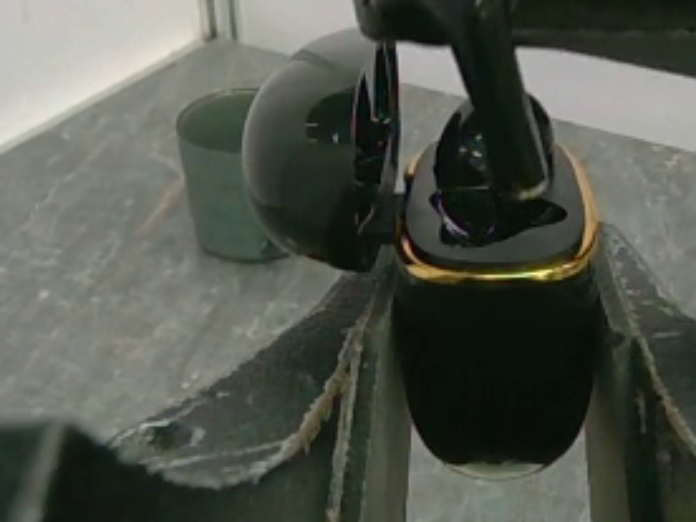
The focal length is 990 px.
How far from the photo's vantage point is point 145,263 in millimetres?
677

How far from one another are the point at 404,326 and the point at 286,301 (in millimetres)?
525

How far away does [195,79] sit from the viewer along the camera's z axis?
907 millimetres

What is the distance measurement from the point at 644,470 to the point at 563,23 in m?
0.053

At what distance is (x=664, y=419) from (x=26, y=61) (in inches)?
32.74

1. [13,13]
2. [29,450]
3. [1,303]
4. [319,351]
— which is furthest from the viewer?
[13,13]

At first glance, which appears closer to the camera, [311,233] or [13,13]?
[311,233]

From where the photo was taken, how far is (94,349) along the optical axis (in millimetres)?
611

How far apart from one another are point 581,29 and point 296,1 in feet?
2.890

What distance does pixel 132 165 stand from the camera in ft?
2.572

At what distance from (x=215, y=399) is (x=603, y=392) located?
1.66 inches

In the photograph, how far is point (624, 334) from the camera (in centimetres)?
10.2

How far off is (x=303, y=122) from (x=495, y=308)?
1.14 inches

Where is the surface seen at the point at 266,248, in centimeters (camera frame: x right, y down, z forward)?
(-5.1, -0.9, 66.1)

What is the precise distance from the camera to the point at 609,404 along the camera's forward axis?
0.101m

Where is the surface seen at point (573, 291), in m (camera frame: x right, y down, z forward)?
(0.025, 0.003, 0.109)

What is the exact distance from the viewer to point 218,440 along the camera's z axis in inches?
3.11

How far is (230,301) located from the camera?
2.107ft

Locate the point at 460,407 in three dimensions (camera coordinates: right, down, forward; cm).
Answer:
(1.3, 1.7, 11.8)

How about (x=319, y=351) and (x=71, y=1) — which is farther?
(x=71, y=1)

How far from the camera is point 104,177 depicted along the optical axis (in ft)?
2.518

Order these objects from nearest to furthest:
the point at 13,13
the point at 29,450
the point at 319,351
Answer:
the point at 29,450, the point at 319,351, the point at 13,13
